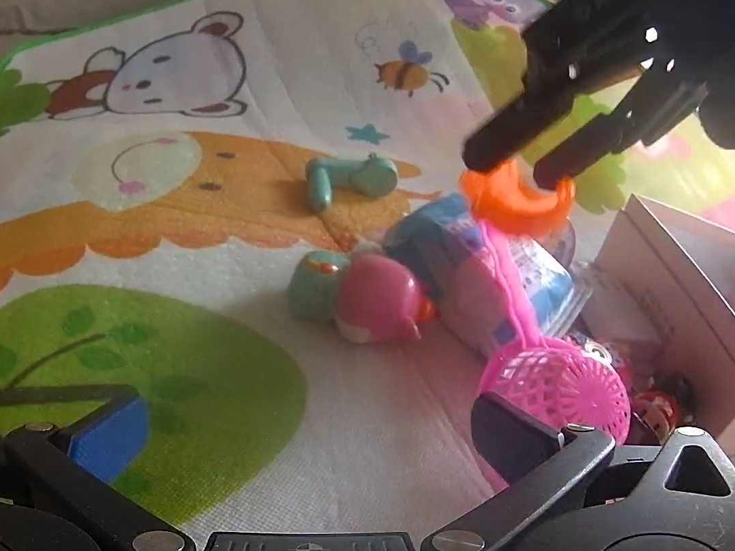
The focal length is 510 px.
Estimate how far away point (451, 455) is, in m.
0.196
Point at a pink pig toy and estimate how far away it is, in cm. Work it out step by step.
Location: (382, 304)
Edge pixels: (381, 255), (387, 341)
Size in the image = sqrt((387 - 381)^2 + (341 - 255)^2) = 86 px
Physical size ≈ 4.0 cm
Distance from the camera = focal length * physical size / size in the image = 510 * 4.0 / 86 = 23.7 cm
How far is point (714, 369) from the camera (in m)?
0.214
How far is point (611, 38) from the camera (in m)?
0.141
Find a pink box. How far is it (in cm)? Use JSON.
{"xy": [714, 328], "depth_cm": 22.0}
